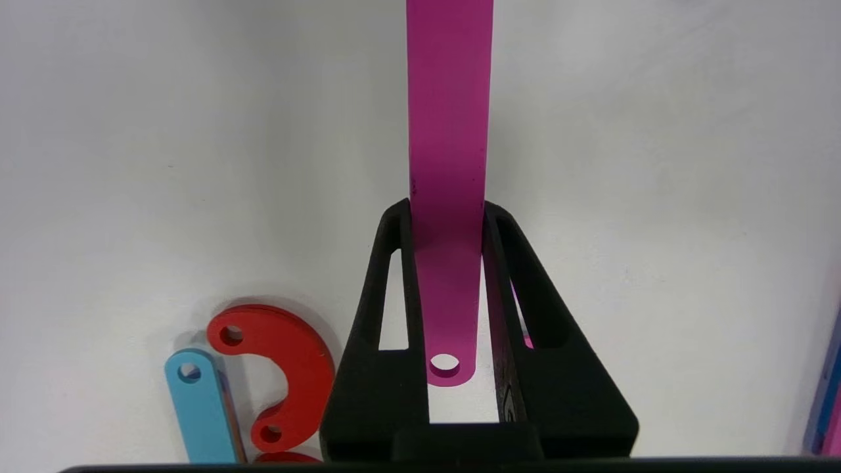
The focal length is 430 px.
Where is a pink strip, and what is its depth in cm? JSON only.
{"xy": [448, 25], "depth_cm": 9.5}
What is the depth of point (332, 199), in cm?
17.7
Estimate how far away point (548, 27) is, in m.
0.17
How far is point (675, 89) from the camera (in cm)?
17.6
